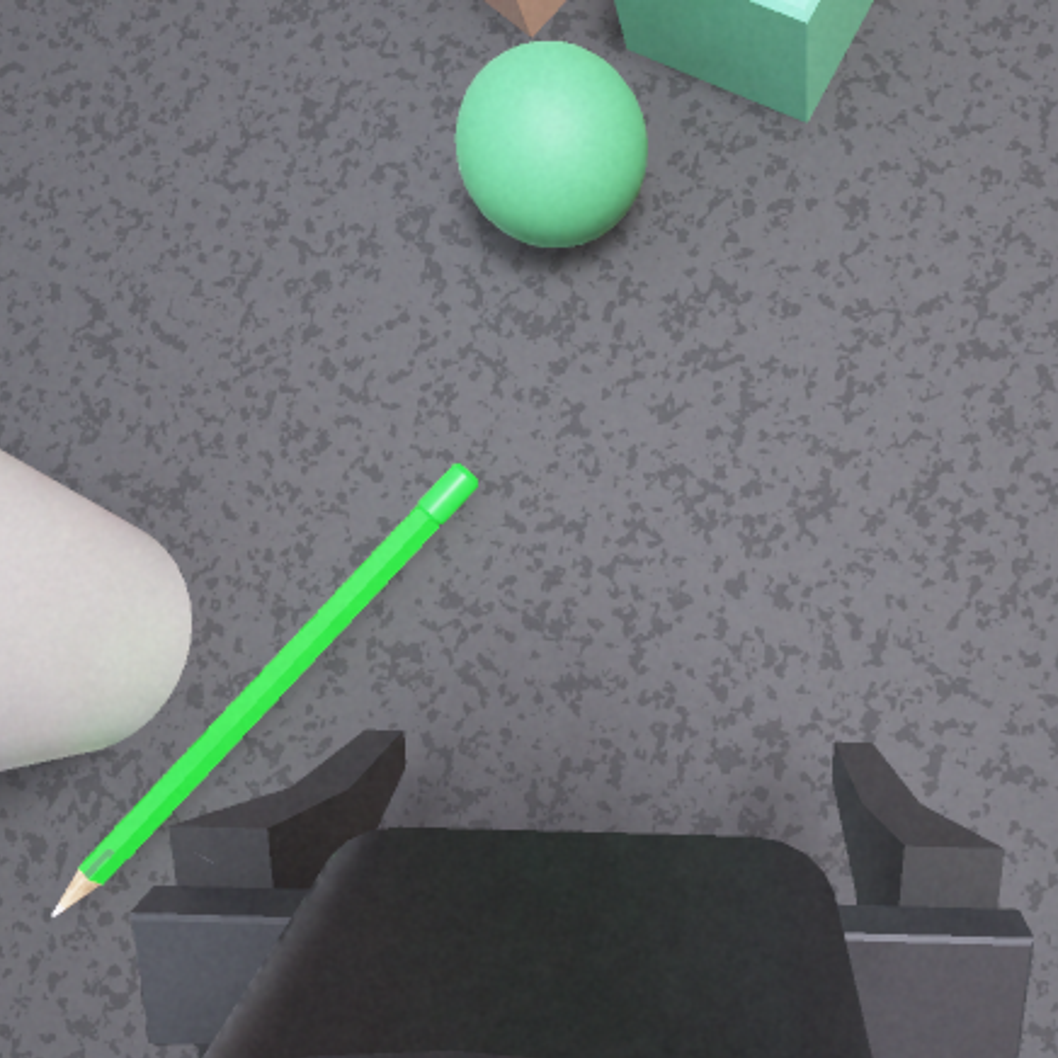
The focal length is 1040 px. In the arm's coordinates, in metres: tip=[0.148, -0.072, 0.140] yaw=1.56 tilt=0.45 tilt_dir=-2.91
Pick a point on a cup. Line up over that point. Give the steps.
Cup: at (20, 612)
Spot straight below the gripper: (675, 750)
Offset right in the image ≈ -0.109 m
Offset up in the image ≈ 0.022 m
Image right, in the arm's axes = (cos(yaw), sin(yaw)) = (cos(1.56), sin(1.56)) = (0.011, 1.000)
Image up, in the arm's axes = (-sin(yaw), cos(yaw)) = (-1.000, 0.011)
Move = offset right · image right + offset up · image up = -0.109 · (0.011, 1.000) + 0.022 · (-1.000, 0.011) = (-0.023, -0.109) m
Goal = tip + move = (0.148, -0.072) + (-0.023, -0.109) = (0.125, -0.181) m
Distance to move = √((-0.023)² + (-0.109)²) = 0.111 m
Lined up already (within 0.02 m)? 0.111 ≥ 0.02, so no
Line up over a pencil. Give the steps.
Pencil: at (270, 683)
Spot straight below the gripper: (675, 750)
Offset right in the image ≈ -0.093 m
Offset up in the image ≈ 0.013 m
Image right, in the arm's axes = (cos(yaw), sin(yaw)) = (cos(1.56), sin(1.56)) = (0.011, 1.000)
Image up, in the arm's axes = (-sin(yaw), cos(yaw)) = (-1.000, 0.011)
Move = offset right · image right + offset up · image up = -0.093 · (0.011, 1.000) + 0.013 · (-1.000, 0.011) = (-0.014, -0.093) m
Goal = tip + move = (0.148, -0.072) + (-0.014, -0.093) = (0.134, -0.165) m
Distance to move = √((-0.014)² + (-0.093)²) = 0.094 m
Lined up already (within 0.02 m)? 0.094 ≥ 0.02, so no
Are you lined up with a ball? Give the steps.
Ball: at (552, 144)
Spot straight below the gripper: (675, 750)
Offset right in the image ≈ -0.023 m
Offset up in the image ≈ 0.123 m
Image right, in the arm's axes = (cos(yaw), sin(yaw)) = (cos(1.56), sin(1.56)) = (0.011, 1.000)
Image up, in the arm's axes = (-sin(yaw), cos(yaw)) = (-1.000, 0.011)
Move = offset right · image right + offset up · image up = -0.023 · (0.011, 1.000) + 0.123 · (-1.000, 0.011) = (-0.123, -0.022) m
Goal = tip + move = (0.148, -0.072) + (-0.123, -0.022) = (0.025, -0.094) m
Distance to move = √((-0.123)² + (-0.022)²) = 0.125 m
Lined up (within 0.02 m)? 0.125 ≥ 0.02, so no
